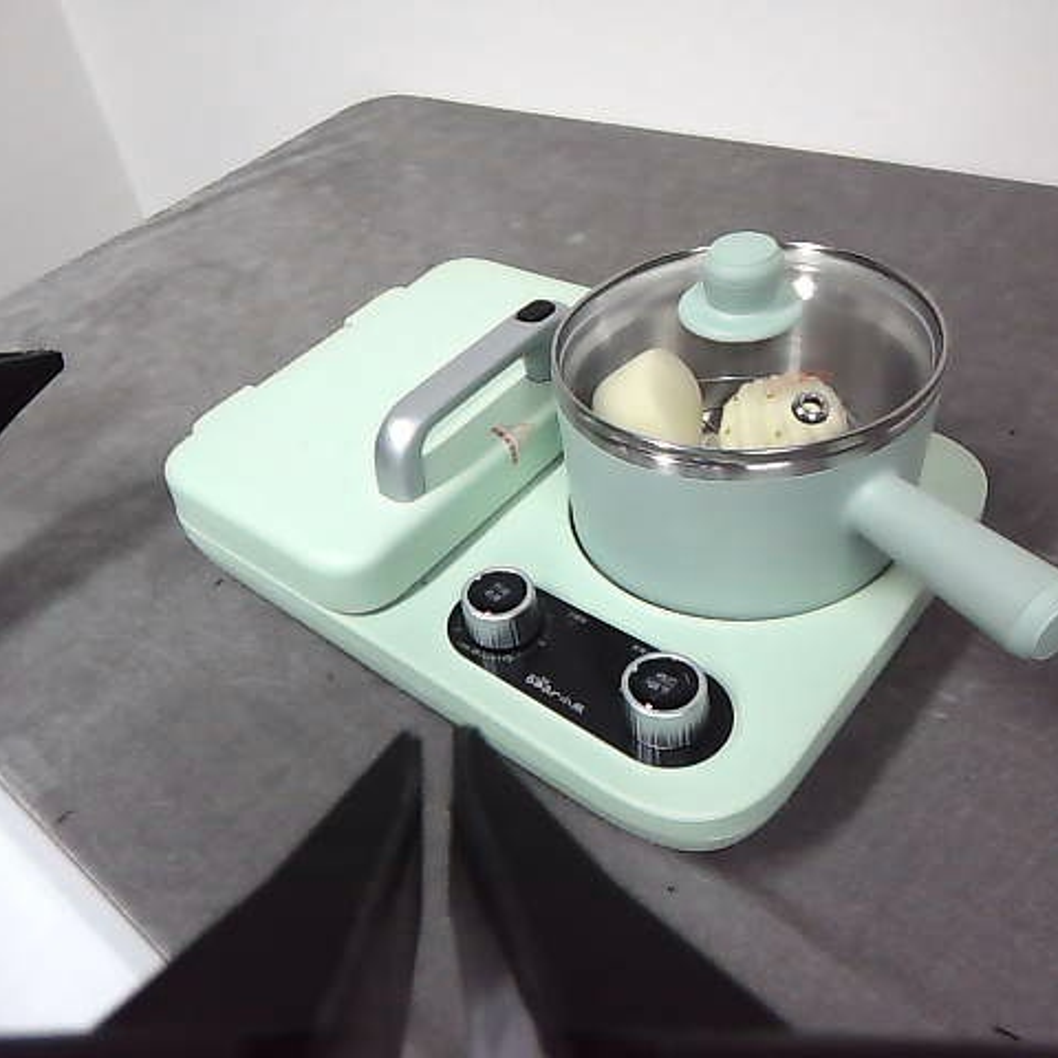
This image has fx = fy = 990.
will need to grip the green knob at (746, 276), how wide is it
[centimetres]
Roughly 3.9 centimetres.
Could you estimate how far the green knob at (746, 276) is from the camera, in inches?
15.3 inches from the camera.
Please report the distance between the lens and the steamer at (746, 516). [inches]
That's 15.1 inches.
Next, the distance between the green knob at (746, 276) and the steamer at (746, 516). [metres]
The distance is about 0.094 metres.
